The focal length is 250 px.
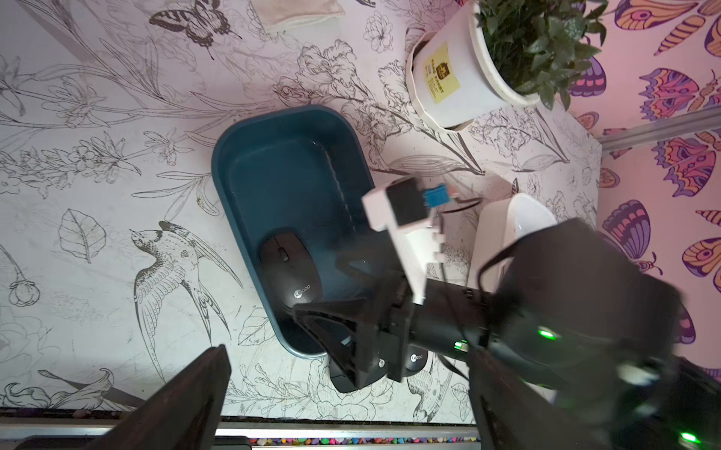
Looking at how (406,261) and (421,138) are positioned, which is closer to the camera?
(406,261)

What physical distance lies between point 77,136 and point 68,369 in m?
0.206

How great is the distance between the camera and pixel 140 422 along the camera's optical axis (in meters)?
0.060

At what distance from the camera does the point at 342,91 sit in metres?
0.373

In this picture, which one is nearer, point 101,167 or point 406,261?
point 406,261

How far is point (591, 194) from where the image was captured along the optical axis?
2.259 ft

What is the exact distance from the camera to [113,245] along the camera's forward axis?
9.88 inches

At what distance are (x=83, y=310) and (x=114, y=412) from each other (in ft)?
0.322

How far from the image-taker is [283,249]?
0.299 meters

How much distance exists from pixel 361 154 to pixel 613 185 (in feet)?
2.781

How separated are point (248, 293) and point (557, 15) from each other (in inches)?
17.75

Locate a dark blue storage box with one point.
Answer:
[223, 163]

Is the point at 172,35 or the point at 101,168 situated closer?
the point at 101,168

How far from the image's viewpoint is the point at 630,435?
5.75 inches

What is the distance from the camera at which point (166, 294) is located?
0.267 m

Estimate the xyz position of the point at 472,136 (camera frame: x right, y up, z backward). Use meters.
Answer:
(0.242, 0.155, -0.493)

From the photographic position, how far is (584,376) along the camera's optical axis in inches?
5.46

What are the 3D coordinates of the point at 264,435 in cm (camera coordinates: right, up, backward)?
(-9.9, -23.8, -29.9)
